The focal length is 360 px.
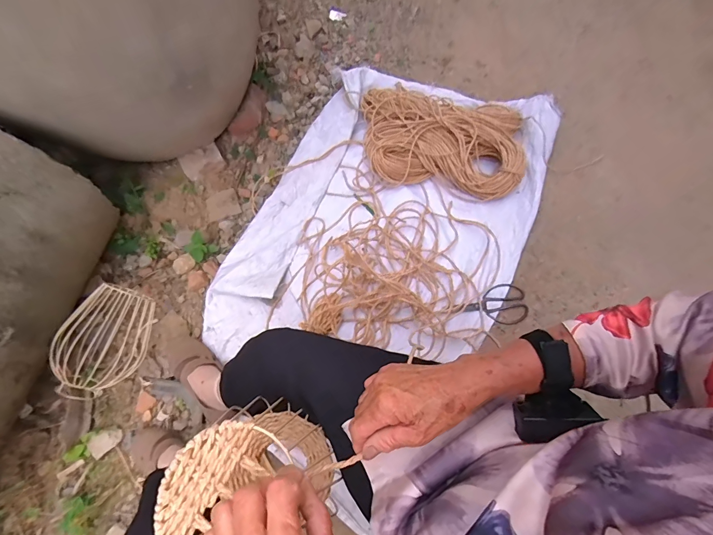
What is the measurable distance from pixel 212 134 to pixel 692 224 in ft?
4.175

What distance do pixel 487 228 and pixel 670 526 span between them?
877 mm

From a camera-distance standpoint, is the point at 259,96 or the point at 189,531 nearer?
the point at 189,531

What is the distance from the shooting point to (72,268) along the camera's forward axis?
808 millimetres

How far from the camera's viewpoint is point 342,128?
111.7cm

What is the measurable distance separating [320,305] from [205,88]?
593 mm

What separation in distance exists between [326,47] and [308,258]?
871 millimetres

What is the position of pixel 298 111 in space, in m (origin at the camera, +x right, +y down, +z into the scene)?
(-0.194, -0.521, 1.196)

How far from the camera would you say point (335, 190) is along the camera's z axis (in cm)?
106.8

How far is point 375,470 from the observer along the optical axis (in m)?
0.387

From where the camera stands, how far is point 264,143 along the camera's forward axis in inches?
45.60

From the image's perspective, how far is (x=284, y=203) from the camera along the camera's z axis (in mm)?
1037

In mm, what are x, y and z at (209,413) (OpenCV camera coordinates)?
(-323, 319, 782)

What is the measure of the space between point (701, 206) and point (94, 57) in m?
1.276

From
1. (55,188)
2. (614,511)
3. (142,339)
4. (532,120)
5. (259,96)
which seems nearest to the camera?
(614,511)

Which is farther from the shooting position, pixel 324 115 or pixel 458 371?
pixel 324 115

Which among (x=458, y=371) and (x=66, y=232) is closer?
(x=458, y=371)

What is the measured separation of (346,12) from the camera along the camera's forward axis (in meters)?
1.393

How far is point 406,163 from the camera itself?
1035 mm

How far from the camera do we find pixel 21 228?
2.245 feet

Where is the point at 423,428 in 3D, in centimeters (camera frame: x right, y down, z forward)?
(6.0, 14.3, 31.8)

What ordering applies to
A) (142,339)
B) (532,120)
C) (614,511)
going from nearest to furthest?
(614,511), (142,339), (532,120)

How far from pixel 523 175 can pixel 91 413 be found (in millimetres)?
1268
